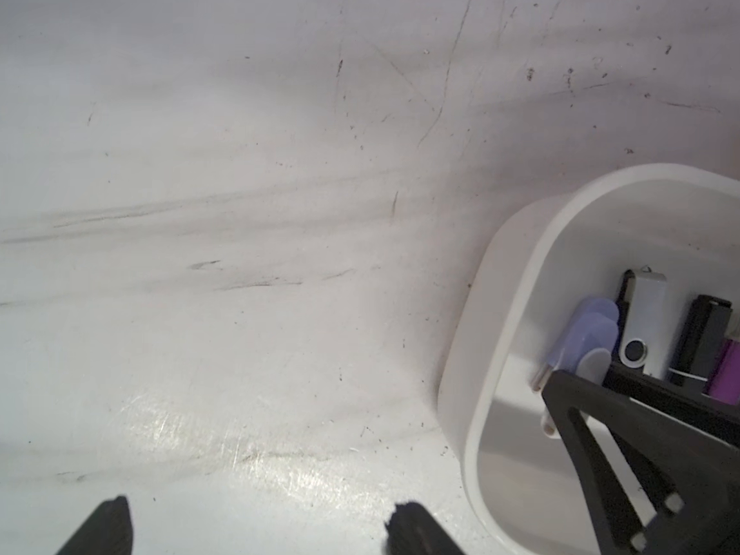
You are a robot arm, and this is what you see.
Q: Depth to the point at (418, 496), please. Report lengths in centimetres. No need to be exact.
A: 27 centimetres
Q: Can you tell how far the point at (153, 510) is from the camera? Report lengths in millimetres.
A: 233 millimetres
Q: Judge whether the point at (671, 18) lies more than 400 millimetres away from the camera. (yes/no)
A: no
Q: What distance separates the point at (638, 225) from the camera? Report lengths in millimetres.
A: 270 millimetres
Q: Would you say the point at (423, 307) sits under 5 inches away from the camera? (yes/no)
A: no
